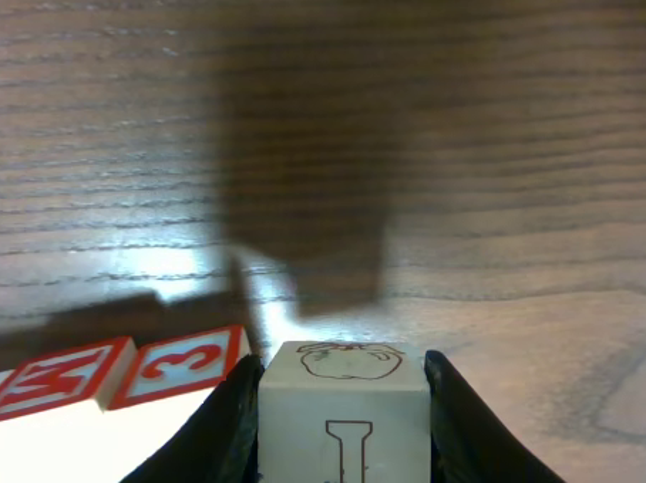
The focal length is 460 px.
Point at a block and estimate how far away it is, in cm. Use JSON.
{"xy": [345, 433], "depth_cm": 7.9}
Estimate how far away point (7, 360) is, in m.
0.124
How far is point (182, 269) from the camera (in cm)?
12.4
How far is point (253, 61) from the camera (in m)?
0.113
